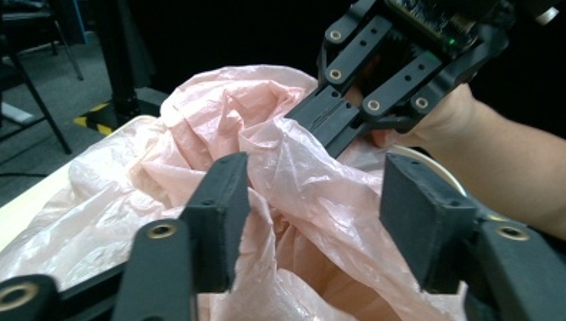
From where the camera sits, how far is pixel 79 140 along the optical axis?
1.542 m

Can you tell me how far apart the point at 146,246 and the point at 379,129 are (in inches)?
4.45

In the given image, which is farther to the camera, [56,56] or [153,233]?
[56,56]

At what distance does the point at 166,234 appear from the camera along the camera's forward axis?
67 millimetres

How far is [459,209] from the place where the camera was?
70 millimetres

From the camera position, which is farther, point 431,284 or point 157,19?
point 157,19

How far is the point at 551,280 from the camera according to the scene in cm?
5.2

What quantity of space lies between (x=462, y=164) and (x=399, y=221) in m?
0.237

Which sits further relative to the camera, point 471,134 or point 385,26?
point 471,134

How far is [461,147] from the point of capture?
0.266 m

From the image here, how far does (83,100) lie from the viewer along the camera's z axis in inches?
70.71

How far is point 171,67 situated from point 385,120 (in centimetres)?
158.4

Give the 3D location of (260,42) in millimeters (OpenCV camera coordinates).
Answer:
(-90, -469, 1229)

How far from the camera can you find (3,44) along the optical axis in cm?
121.3

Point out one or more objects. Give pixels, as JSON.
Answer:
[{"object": "bag", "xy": [223, 111]}]

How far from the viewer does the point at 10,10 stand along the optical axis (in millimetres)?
1609

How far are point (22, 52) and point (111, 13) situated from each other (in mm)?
1183

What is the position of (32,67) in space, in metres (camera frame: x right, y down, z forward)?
(-1.606, -0.594, 2.002)
